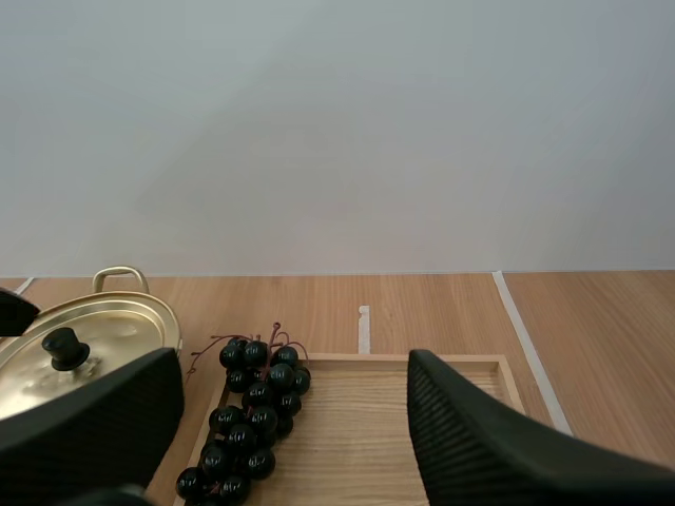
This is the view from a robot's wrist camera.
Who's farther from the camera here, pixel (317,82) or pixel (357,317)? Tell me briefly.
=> Pixel (357,317).
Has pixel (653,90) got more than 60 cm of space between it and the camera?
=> no
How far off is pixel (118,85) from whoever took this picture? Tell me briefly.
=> Its depth is about 38.6 cm.
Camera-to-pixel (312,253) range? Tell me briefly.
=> That's 49.8 cm.
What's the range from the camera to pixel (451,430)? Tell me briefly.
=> Close to 8.1 cm.
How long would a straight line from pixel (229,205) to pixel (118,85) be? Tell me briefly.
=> Straight line: 15.5 cm.
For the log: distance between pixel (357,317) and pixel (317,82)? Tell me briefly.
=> It comes to 24.4 cm.
